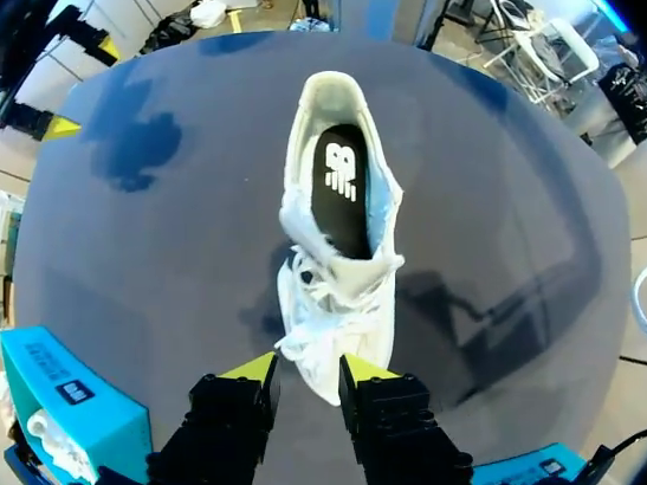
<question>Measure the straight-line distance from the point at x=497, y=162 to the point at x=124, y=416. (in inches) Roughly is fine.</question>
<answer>24 inches.</answer>
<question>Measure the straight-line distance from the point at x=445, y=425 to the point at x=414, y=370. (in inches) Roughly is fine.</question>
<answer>4 inches.</answer>
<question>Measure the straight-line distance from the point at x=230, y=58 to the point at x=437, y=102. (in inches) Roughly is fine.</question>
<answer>13 inches.</answer>
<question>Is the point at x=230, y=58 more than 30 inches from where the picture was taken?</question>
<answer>No.</answer>
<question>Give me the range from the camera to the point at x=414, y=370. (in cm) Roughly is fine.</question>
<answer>24 centimetres.</answer>
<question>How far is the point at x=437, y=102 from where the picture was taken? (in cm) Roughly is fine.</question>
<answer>29 centimetres.</answer>
